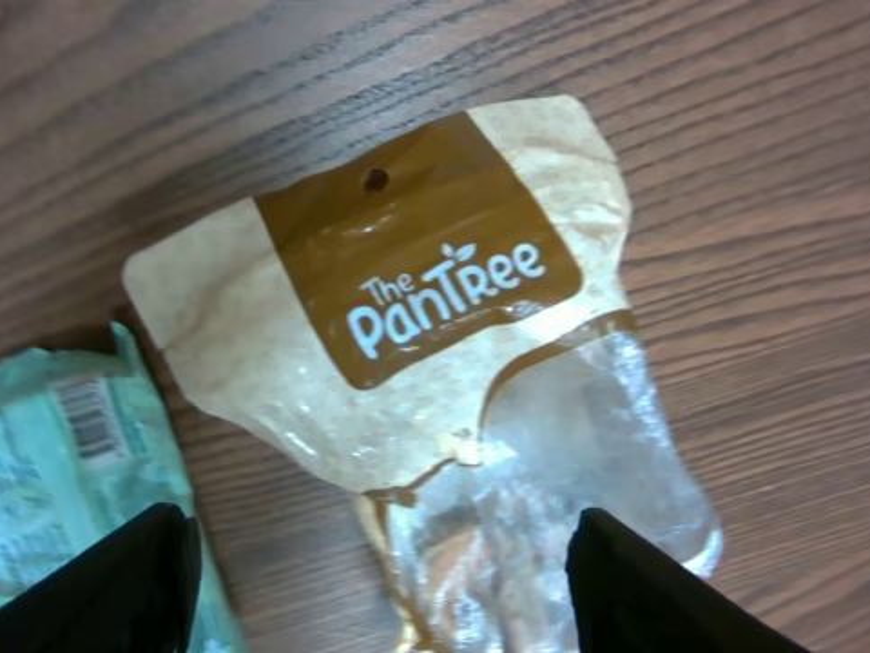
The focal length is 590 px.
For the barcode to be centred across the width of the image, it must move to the right.
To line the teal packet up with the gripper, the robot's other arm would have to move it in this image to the right.
